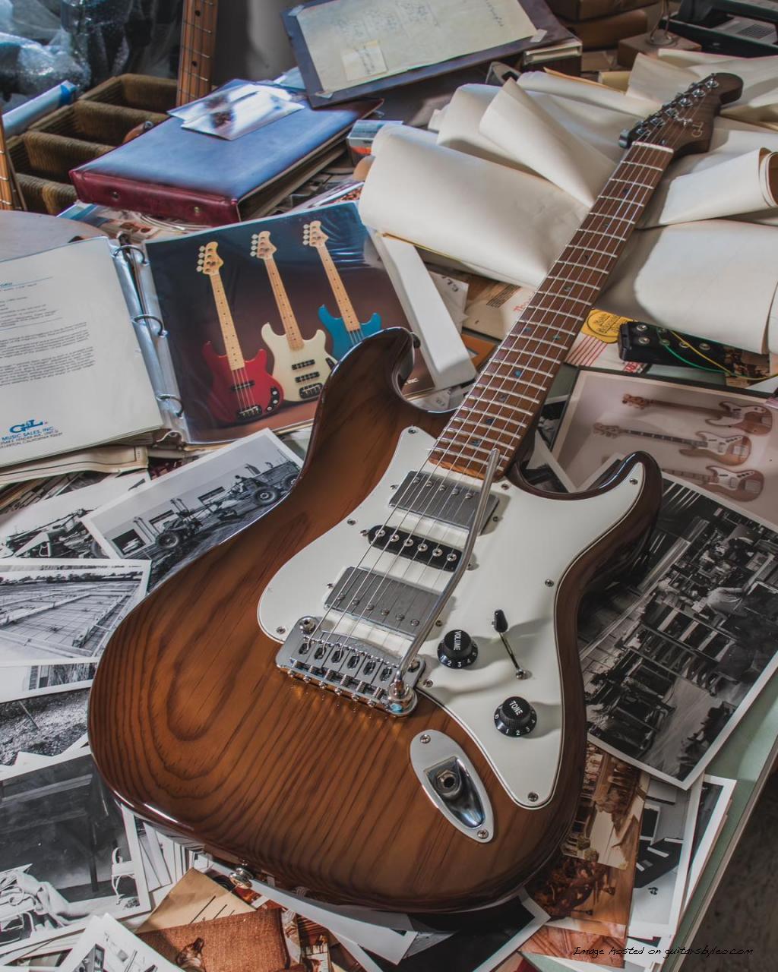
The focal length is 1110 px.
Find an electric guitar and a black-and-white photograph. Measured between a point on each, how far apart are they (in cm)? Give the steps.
Electric guitar: at (399, 622), depth ≈ 74.5 cm
Black-and-white photograph: at (195, 503), depth ≈ 90.6 cm
Difference across the image ≈ 18.1 cm
Depth difference = 90.6 − 74.5 = 16.1 cm
Straight-line distance = √(difference across the image² + depth difference²) = √(18.1² + 16.1²) = 24.2 cm
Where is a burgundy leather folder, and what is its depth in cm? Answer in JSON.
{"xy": [216, 165], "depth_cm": 116.6}
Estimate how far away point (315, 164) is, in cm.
122.6
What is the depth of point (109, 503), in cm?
90.6
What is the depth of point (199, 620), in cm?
75.7
